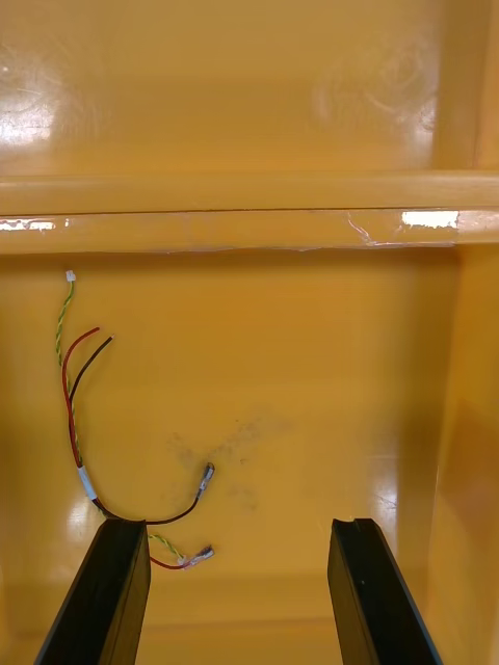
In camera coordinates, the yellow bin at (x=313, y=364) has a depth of 25.3 cm.
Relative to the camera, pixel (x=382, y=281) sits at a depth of 24.3 cm.
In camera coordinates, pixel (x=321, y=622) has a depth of 29.6 cm.
